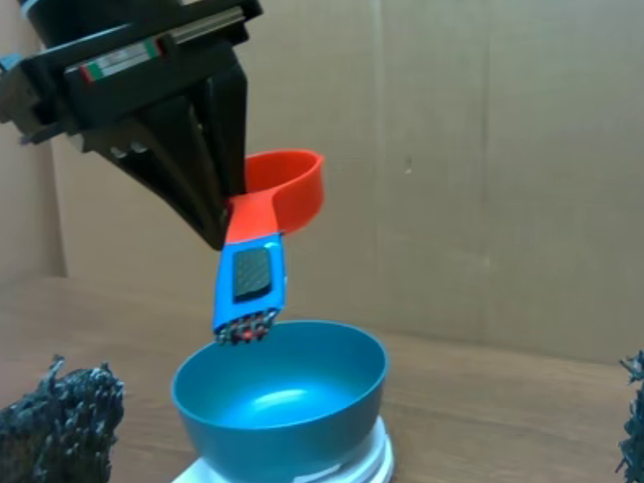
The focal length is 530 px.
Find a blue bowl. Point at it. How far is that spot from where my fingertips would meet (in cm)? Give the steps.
Where the fingertips would meet: pixel (379, 398), depth ≈ 9.5 cm
Blue bowl: pixel (278, 395), depth ≈ 47.8 cm
Ahead = object depth - fingertip depth = 47.8 - 9.5 = 38.3 cm
Right of the fingertips ≈ -9.2 cm
Down from the fingertips ≈ 13.9 cm
Distance = √(ahead² + right² + down²) = √(38.3² + (-9.2)² + 13.9²) = 41.8 cm
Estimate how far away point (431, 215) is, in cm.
66.4
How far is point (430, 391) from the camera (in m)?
0.563
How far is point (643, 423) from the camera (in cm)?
9.4
